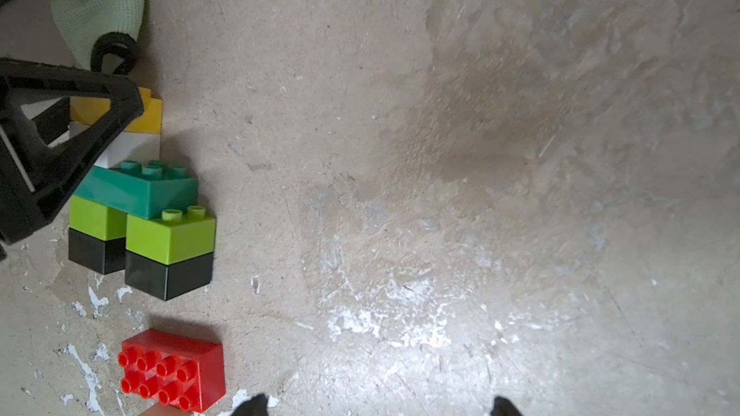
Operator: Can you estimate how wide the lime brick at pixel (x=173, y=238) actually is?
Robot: 27 mm
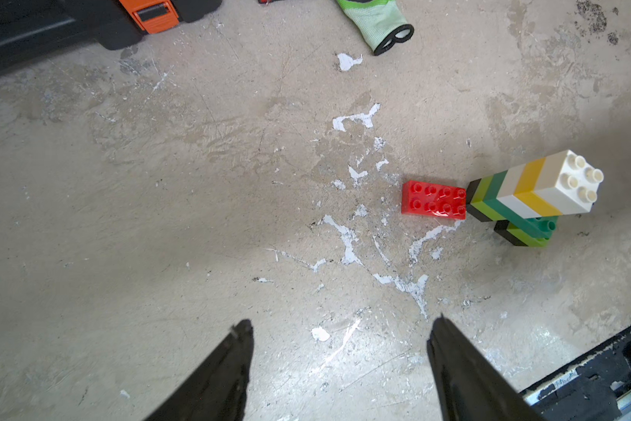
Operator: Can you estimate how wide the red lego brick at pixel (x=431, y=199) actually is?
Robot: 31 mm
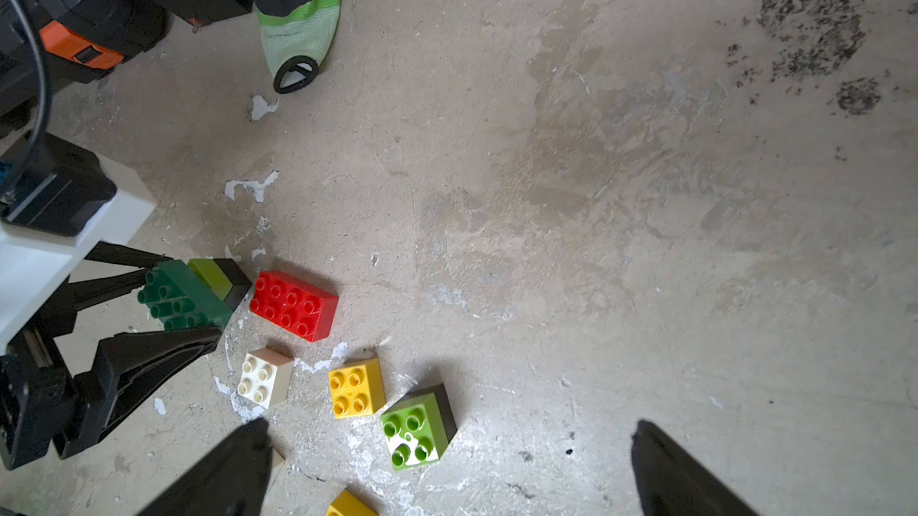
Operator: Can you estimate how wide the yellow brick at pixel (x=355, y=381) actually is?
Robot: 37 mm
